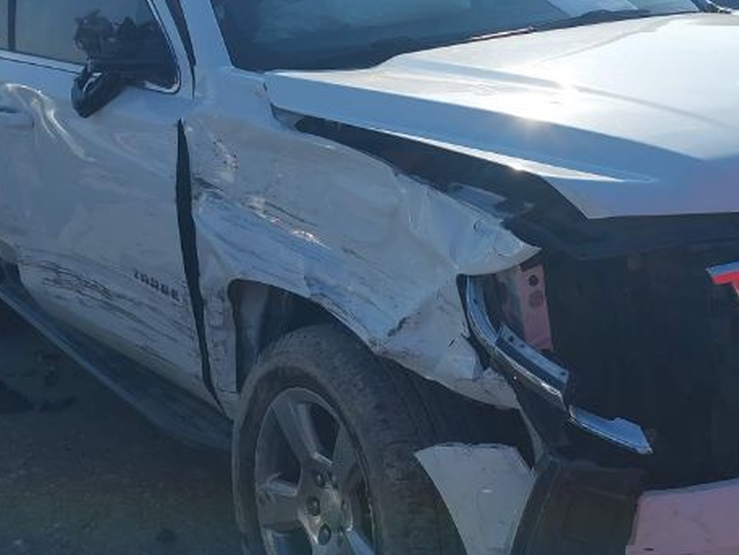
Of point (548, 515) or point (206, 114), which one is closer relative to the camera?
point (548, 515)

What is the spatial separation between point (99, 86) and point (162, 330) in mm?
736

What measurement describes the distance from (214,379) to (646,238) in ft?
5.37

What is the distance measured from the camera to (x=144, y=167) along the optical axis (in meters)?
3.45

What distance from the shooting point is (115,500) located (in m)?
4.09

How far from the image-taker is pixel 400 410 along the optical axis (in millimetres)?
2530

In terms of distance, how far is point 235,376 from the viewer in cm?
329

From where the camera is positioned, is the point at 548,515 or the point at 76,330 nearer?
the point at 548,515

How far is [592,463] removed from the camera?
82.1 inches

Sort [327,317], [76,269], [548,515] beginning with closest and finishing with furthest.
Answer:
[548,515] < [327,317] < [76,269]

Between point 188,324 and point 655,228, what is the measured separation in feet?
5.59

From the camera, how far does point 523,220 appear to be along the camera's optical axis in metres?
2.18

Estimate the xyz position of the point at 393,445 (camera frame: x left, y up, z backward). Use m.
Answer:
(-0.05, -0.35, -2.51)

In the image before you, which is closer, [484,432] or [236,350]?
[484,432]

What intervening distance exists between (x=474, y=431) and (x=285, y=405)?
640mm

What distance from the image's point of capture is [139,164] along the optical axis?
11.4ft

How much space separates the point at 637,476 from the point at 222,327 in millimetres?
1479

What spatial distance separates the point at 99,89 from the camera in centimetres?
356

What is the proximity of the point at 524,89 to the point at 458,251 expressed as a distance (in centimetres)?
49

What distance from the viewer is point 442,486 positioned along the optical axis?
2353 mm

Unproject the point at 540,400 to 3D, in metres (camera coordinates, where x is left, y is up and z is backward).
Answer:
(-0.31, -0.22, -2.14)

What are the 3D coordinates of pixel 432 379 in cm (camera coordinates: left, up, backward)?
(-13, -20, -238)

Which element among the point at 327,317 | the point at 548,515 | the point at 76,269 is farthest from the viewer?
the point at 76,269
